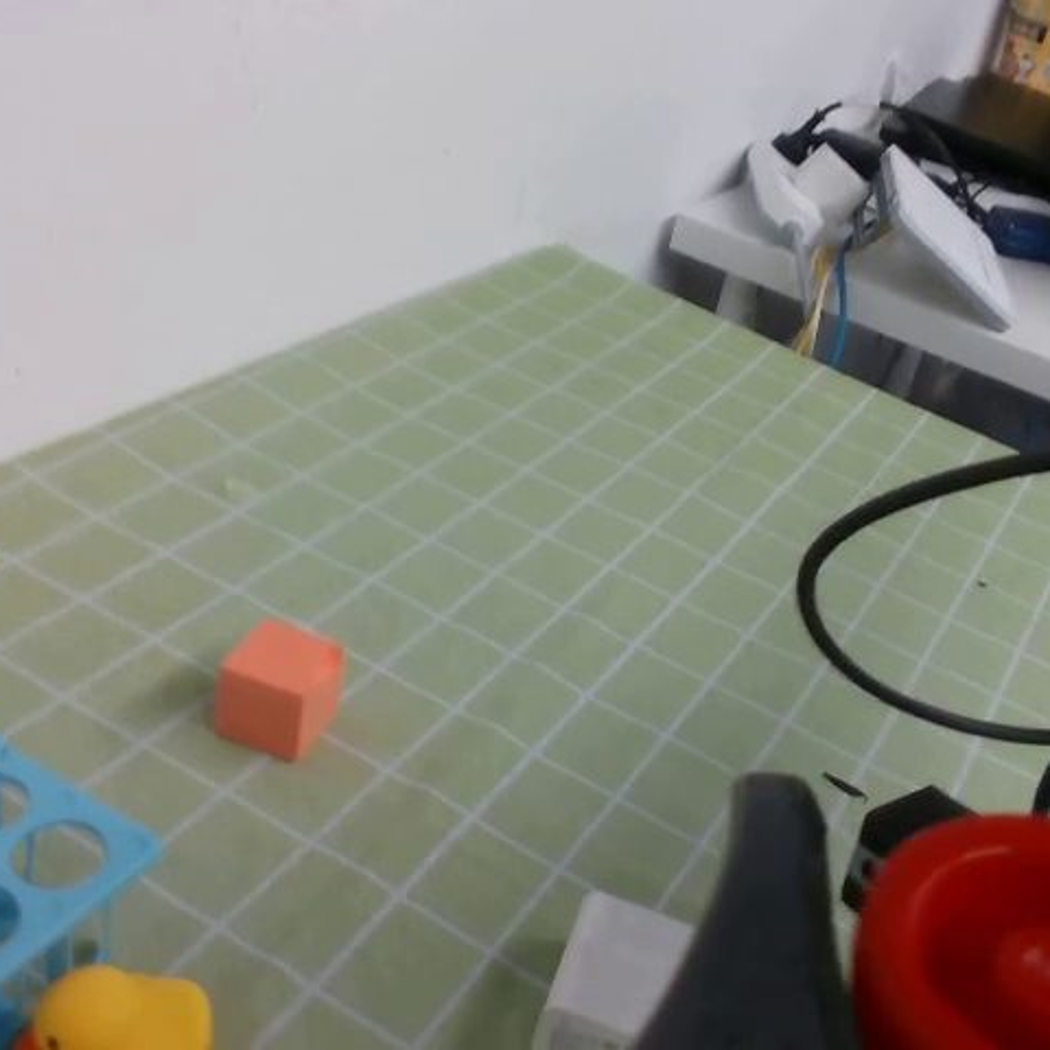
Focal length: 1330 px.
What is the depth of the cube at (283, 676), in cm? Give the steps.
True size: about 5.0 cm
Edge pixels: (256, 749), (301, 629)
Size in the image = sqrt((301 - 256)^2 + (749 - 629)^2) = 128 px
Depth = focal length * true size / size in the image = 1330 * 5.0 / 128 = 52.0 cm
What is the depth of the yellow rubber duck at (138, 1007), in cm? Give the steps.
True size: about 4.9 cm
Edge pixels: (38, 1007), (208, 1007)
Size in the image = 208 - 38 = 170 px
Depth = focal length * true size / size in the image = 1330 * 4.9 / 170 = 38.3 cm
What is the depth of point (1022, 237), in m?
1.185
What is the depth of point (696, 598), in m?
0.666
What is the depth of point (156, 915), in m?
0.444
